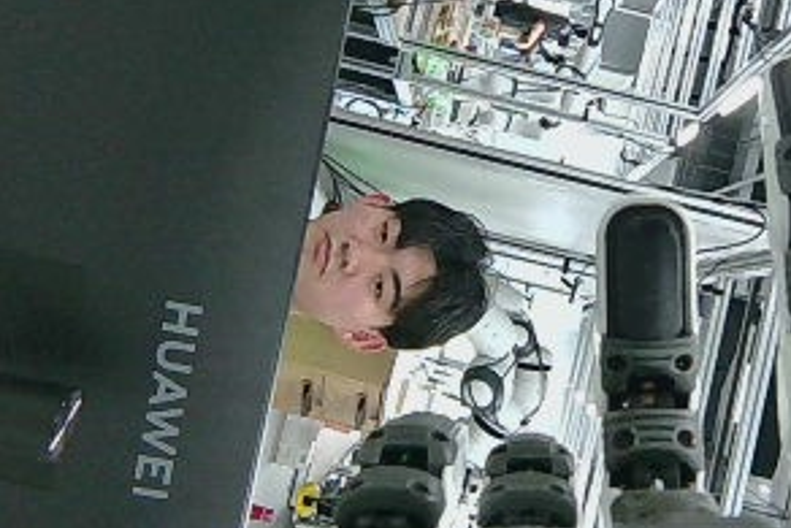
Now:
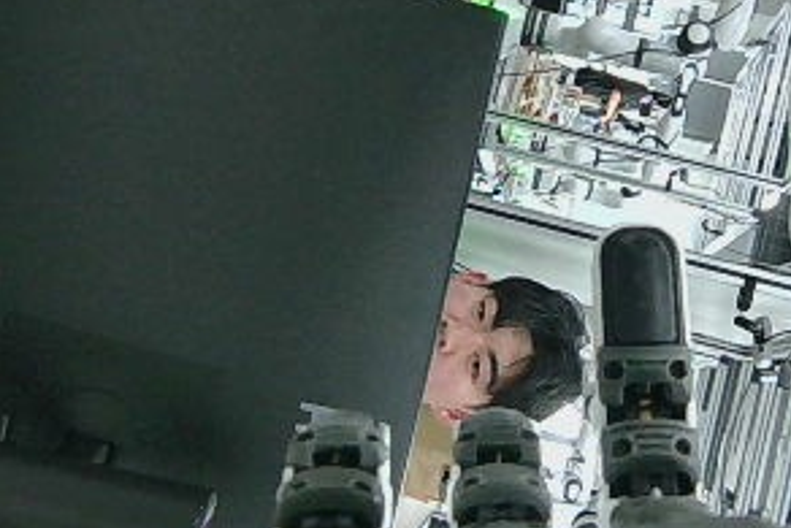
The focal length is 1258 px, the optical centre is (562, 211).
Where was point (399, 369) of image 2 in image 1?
[268, 267]
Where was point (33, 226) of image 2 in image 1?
out of view
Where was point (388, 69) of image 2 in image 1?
out of view
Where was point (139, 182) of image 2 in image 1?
out of view
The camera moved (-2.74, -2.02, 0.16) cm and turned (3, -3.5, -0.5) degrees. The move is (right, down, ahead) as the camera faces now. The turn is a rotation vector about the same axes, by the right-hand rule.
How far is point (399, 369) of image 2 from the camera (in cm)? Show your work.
Same point in image 1: (268, 267)
Lens distortion: small
Corrected for the turn = (268, 267) rotated by (-3, 3.5, 0.5) degrees = (346, 330)
Parallax in x = 346 − 399 = -53 px
Pixels from centre = 346 − 562 = -216 px
Depth = (focal length × move right − pixels from centre × move ahead) ÷ parallax = (1258 × (-2.74) − (-216) × 0.16) ÷ (-53) = (-3446.92 − (-34.56)) ÷ (-53) = -3412.36 ÷ (-53) = 64.4 cm
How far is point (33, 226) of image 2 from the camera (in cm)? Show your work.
Same point in image 1: out of view, so can't triangulate
Depth ≈ 64.6 cm
